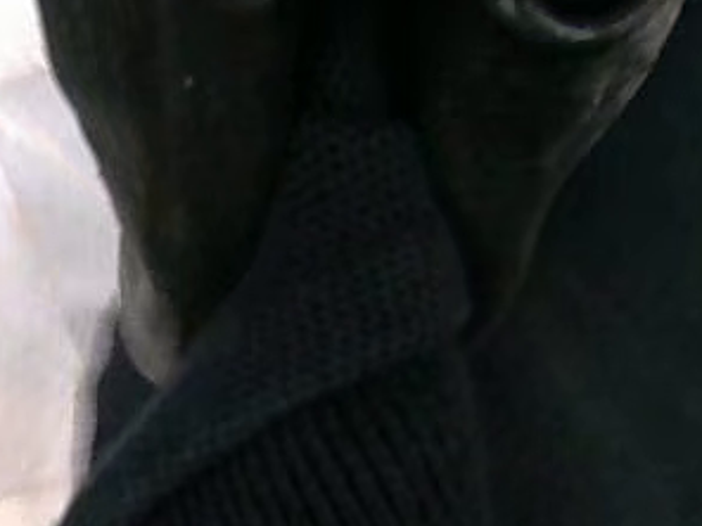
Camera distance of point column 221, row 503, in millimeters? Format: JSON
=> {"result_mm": 59}
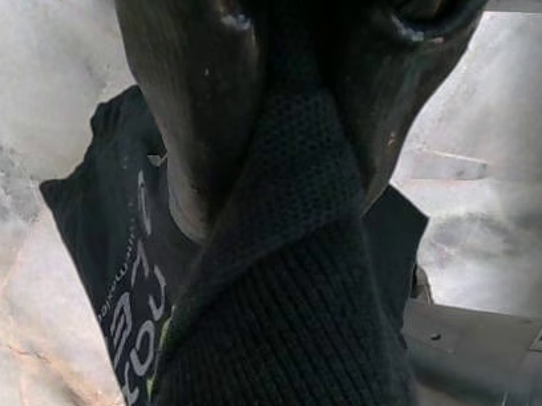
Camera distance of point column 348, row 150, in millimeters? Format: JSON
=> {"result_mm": 63}
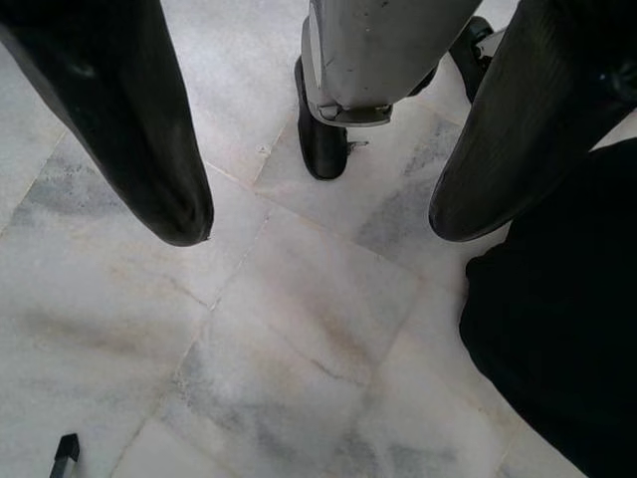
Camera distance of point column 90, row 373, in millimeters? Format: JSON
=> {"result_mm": 594}
